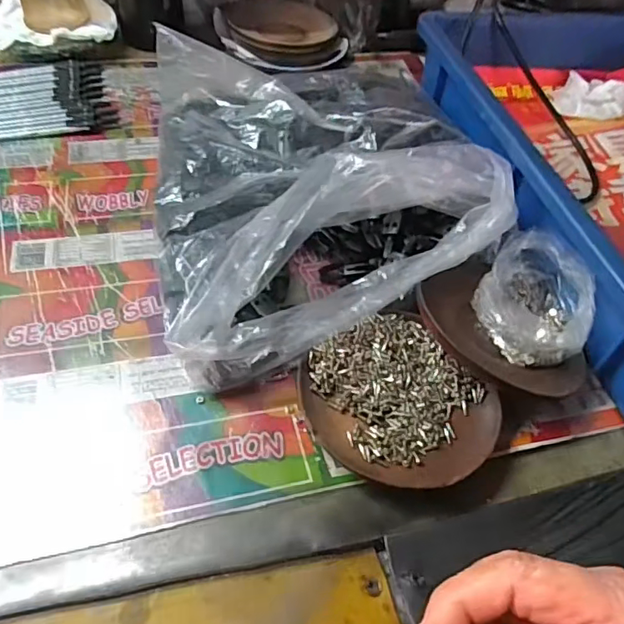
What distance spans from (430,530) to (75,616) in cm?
17.2

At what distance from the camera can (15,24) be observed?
507 mm

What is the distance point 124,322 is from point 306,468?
0.15 meters

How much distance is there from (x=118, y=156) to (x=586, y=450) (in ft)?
1.34

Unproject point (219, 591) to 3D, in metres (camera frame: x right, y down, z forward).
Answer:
(-0.043, 0.130, 0.248)

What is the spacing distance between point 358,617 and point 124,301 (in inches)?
9.10

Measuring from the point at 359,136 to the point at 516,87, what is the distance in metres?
0.24

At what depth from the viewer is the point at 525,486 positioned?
0.30 m

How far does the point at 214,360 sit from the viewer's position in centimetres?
29.8

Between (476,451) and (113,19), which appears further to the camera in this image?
(113,19)

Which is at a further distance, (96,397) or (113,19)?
(113,19)

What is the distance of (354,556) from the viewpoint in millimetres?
263

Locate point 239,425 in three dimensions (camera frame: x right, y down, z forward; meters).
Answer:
(-0.041, 0.064, 0.303)

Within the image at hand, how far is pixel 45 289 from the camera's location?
1.141 feet

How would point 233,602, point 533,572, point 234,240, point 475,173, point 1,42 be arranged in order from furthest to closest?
point 1,42 > point 475,173 > point 234,240 > point 233,602 > point 533,572

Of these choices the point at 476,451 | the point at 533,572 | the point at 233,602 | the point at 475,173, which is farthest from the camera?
the point at 475,173

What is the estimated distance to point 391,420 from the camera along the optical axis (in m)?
0.30

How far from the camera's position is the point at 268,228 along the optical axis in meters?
0.33

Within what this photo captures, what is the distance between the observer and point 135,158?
0.45m

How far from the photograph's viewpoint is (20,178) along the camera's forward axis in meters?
0.41

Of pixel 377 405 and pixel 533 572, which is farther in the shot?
pixel 377 405

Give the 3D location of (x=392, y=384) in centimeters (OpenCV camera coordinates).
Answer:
(4.7, 4.3, 31.2)

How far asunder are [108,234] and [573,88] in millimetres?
476
